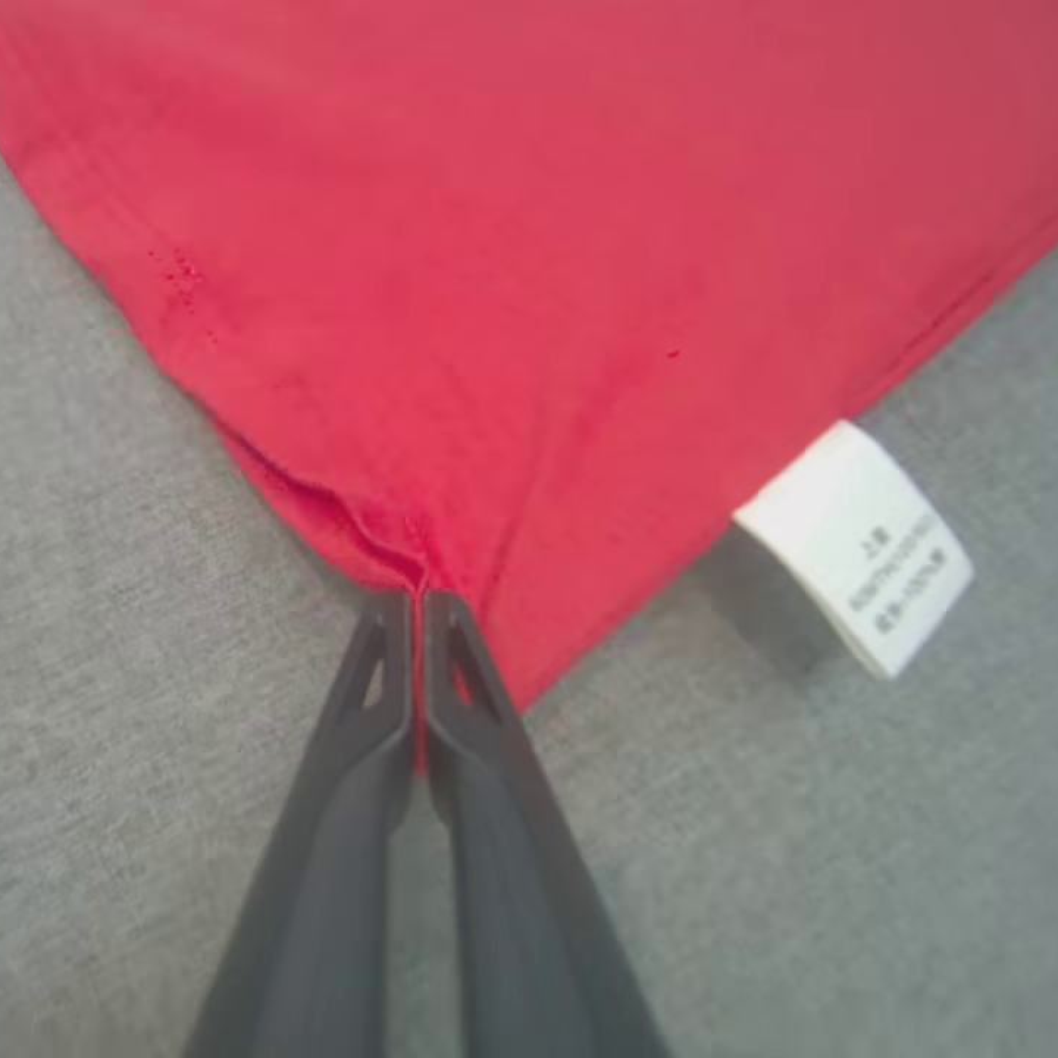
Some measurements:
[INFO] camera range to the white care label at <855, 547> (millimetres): 100
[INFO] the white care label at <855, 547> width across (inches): 1.2
